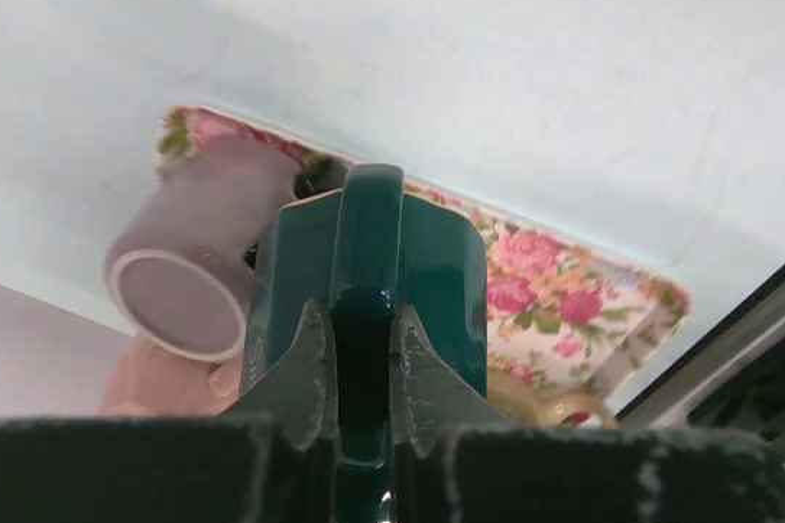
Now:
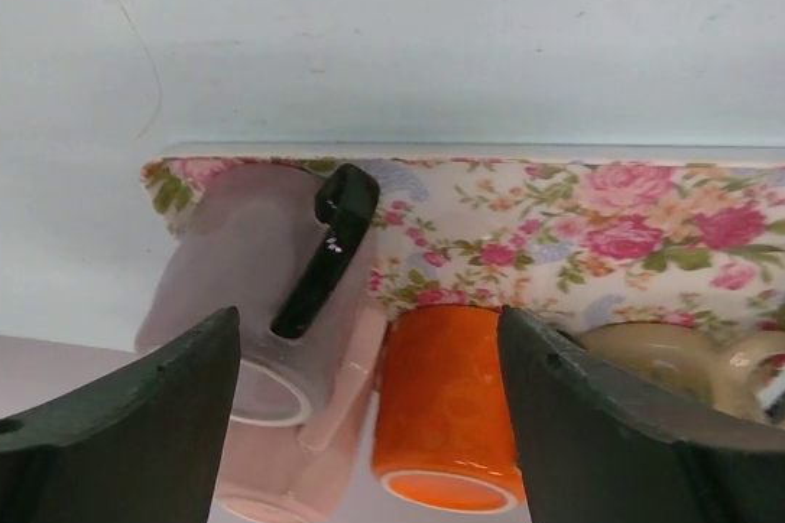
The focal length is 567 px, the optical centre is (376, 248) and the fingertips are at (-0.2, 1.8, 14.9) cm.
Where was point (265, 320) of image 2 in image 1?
[239, 250]
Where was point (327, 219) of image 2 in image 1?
[301, 194]
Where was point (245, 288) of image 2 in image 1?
[227, 224]
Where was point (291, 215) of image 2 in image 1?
[274, 184]
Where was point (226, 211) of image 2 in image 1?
[223, 167]
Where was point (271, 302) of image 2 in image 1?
[244, 238]
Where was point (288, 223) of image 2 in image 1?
[270, 189]
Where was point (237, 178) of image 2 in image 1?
[240, 148]
